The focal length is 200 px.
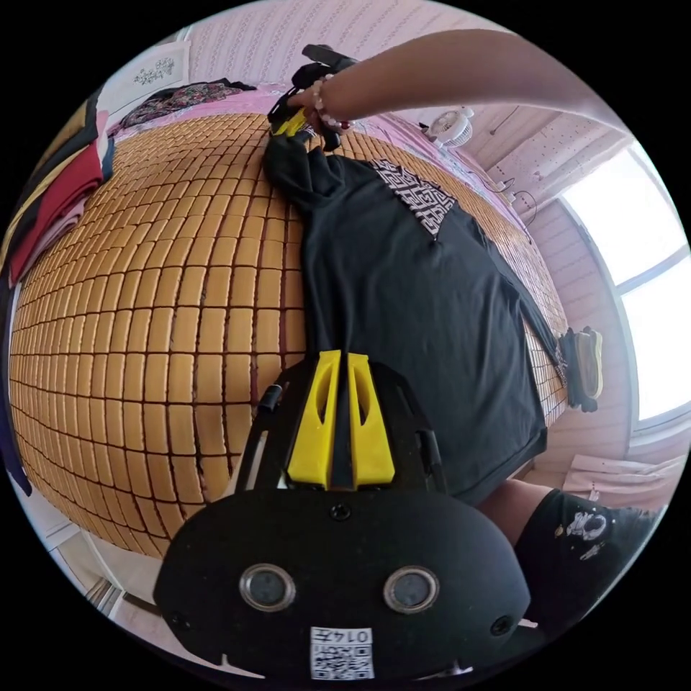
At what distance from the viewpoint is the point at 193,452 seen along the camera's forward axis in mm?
137

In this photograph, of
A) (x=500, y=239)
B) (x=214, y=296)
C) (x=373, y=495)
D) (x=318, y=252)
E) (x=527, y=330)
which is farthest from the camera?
(x=500, y=239)

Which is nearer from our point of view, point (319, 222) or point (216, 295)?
point (216, 295)

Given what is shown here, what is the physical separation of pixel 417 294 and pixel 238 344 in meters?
0.238

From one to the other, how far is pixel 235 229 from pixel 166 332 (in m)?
0.146

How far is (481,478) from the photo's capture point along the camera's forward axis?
0.245 meters

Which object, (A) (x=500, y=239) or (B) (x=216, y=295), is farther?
(A) (x=500, y=239)

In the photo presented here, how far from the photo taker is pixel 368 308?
235 millimetres

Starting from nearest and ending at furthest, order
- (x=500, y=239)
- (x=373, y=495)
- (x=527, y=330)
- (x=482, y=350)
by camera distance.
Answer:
(x=373, y=495) → (x=482, y=350) → (x=527, y=330) → (x=500, y=239)

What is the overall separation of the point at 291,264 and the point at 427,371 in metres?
0.211

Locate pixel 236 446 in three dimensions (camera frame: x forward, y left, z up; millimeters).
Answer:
(156, 100, -84)

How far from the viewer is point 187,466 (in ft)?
0.429

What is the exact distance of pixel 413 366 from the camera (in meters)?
0.239

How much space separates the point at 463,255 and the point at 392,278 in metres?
0.234

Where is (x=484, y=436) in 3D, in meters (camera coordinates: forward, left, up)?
(0.262, -0.216, -0.132)

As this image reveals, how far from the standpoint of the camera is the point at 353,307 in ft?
0.748

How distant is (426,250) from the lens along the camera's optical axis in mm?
312

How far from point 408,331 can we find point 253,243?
21.9 cm

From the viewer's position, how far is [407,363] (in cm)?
23.6

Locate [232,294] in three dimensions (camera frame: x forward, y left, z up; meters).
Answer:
(0.185, 0.118, 0.060)

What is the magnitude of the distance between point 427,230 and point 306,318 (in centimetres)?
30.5

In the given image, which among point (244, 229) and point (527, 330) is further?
point (527, 330)

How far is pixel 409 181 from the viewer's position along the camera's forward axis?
36.4 cm
